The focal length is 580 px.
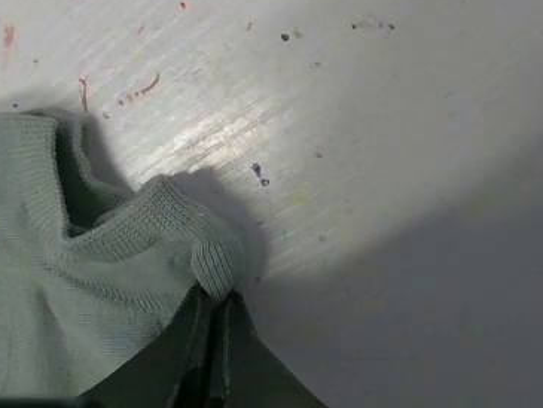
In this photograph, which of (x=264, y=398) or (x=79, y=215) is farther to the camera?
(x=79, y=215)

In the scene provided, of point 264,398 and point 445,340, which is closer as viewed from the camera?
point 264,398

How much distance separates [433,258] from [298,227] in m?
0.033

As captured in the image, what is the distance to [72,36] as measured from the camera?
0.153m

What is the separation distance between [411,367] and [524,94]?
0.227 ft

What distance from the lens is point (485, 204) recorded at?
137 mm

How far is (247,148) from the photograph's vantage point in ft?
0.482

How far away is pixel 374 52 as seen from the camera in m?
0.138

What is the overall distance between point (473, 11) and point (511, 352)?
0.260 ft

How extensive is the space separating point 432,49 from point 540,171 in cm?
3.7

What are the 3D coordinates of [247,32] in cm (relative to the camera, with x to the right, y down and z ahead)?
(-0.6, -4.2, 14.3)

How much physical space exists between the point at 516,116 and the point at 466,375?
62 millimetres

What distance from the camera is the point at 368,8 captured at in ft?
0.450

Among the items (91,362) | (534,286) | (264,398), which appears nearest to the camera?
(264,398)

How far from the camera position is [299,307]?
0.149 m

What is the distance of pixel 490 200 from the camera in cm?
13.6

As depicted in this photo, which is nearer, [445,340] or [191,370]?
[191,370]

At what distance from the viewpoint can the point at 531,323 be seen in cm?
13.8

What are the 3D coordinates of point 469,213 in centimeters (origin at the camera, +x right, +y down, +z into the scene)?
(4.6, 0.2, 13.8)

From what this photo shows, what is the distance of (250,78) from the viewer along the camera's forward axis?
145mm

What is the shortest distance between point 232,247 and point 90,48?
0.212ft

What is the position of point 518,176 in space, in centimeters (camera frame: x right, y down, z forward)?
(5.6, -0.6, 13.5)

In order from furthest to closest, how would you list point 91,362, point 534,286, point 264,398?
point 91,362 > point 534,286 > point 264,398
